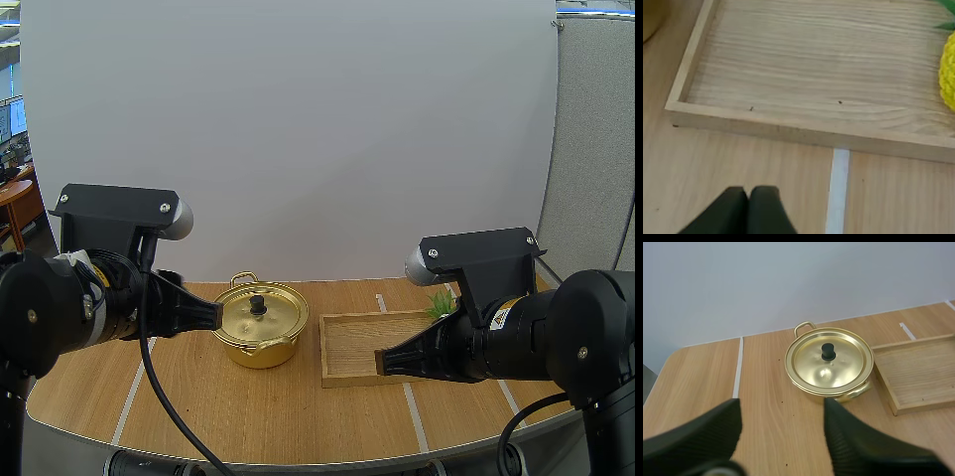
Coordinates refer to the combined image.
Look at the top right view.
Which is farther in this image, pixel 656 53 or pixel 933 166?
pixel 656 53

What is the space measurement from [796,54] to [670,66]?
0.106 m

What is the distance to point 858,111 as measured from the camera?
0.341 m

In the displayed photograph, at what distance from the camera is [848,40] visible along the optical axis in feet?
1.224

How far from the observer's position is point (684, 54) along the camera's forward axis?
0.349m

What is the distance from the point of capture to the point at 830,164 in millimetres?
330

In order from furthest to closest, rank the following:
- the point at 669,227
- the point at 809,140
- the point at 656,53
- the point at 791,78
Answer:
the point at 656,53, the point at 791,78, the point at 809,140, the point at 669,227

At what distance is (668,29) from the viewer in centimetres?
39.4

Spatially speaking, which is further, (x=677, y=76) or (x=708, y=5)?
(x=708, y=5)

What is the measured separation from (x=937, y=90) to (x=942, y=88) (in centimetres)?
2.9

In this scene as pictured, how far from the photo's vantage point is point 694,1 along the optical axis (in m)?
0.409

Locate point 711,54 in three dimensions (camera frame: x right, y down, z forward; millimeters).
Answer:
(-73, -52, 368)

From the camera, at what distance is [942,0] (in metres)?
0.330

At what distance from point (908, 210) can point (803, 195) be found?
74mm

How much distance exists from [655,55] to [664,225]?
148 mm

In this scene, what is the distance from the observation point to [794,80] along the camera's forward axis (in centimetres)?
35.5

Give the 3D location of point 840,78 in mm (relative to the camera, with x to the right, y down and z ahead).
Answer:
(33, -31, 355)
